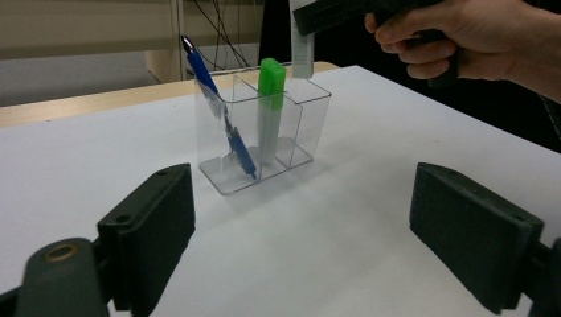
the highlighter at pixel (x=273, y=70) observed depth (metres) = 0.240
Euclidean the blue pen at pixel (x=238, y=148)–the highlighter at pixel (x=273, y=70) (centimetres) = 7.3
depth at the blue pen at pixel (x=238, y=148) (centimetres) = 25.4
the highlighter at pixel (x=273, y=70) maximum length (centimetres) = 9.8
